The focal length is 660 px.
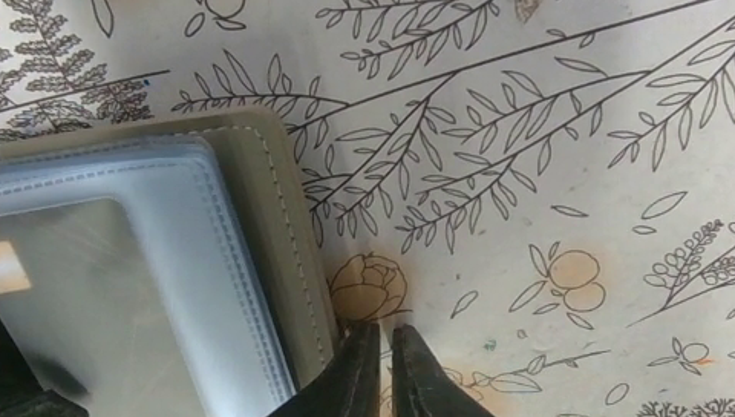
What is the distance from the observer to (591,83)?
0.391 ft

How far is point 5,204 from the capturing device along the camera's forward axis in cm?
12.5

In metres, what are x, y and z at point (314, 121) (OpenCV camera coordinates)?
(-0.010, -0.016, 0.127)

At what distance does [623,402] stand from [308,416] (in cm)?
9.5

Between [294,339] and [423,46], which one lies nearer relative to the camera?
[423,46]

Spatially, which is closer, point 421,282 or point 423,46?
point 423,46

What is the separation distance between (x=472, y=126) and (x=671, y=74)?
3.6 centimetres

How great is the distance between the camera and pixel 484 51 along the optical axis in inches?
4.66

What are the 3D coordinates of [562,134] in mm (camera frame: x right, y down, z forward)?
(37, -14, 124)

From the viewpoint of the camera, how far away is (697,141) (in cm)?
12.2

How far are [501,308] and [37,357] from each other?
0.100 m

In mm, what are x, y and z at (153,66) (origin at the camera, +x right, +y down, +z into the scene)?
(-39, -26, 125)

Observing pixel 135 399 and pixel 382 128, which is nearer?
pixel 382 128

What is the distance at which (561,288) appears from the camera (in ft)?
0.458

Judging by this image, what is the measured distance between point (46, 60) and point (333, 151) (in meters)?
0.055

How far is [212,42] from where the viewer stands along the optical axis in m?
0.122

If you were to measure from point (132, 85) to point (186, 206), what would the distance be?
25 mm

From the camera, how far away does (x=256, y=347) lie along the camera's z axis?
13.8 cm

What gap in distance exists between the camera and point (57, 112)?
131 millimetres

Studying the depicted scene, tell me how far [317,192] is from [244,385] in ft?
0.150

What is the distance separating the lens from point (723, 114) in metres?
0.119
